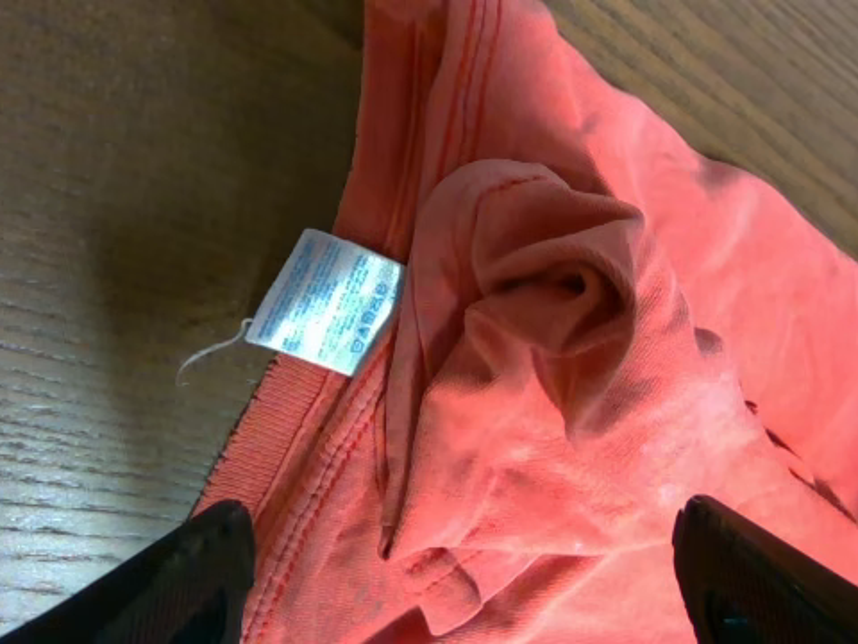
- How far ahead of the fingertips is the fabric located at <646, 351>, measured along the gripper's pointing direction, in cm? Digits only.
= 4.9
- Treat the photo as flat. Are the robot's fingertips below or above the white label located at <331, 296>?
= below
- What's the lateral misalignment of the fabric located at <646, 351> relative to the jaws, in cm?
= right 4.3
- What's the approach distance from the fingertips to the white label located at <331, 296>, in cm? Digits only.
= 5.8
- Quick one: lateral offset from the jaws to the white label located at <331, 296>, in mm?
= left 32
